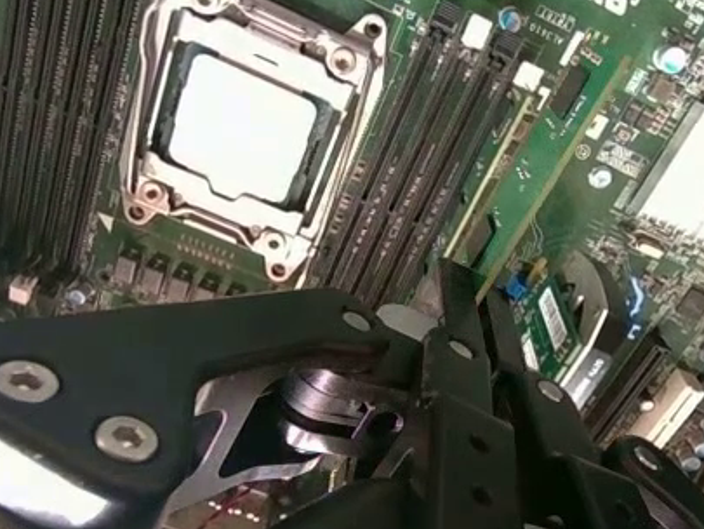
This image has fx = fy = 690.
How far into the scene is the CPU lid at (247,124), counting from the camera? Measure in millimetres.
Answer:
About 231 millimetres from the camera.
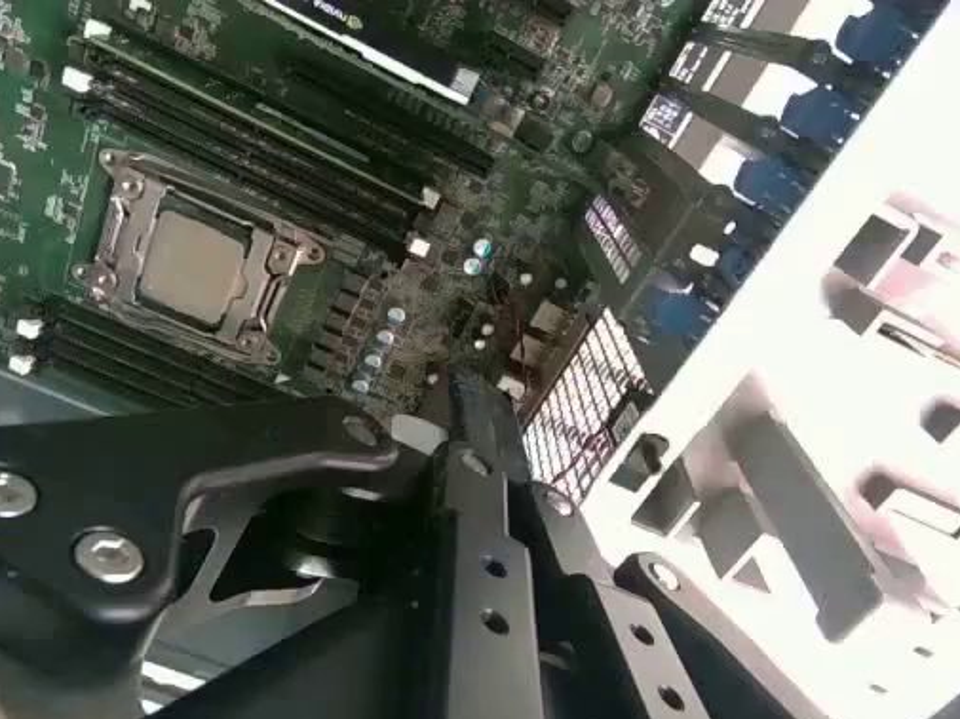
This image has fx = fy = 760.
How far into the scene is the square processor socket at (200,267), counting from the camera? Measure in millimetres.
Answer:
About 336 millimetres from the camera.
